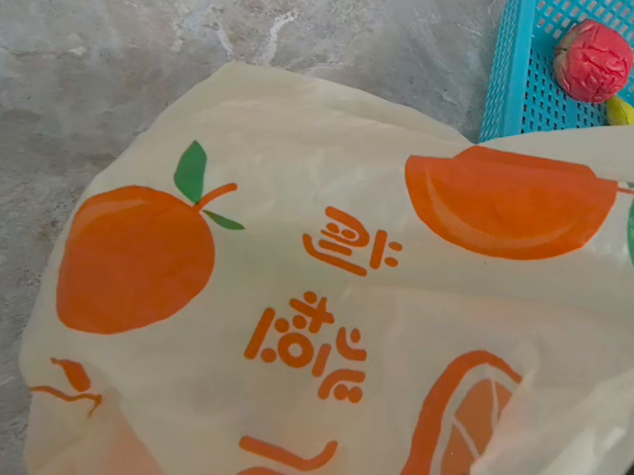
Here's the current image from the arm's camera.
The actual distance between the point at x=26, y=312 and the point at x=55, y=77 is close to 12.3cm.
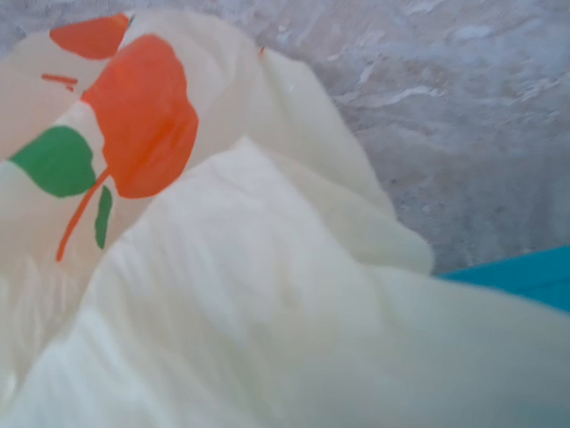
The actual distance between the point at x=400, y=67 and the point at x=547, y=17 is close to 14.7cm.
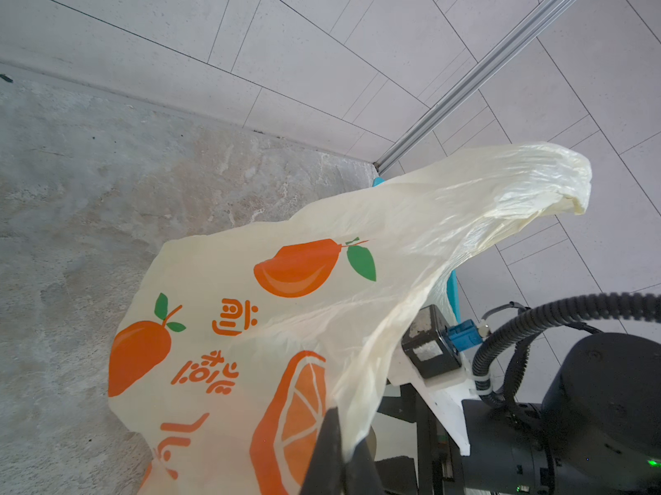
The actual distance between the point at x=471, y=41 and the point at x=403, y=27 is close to 19.7cm.
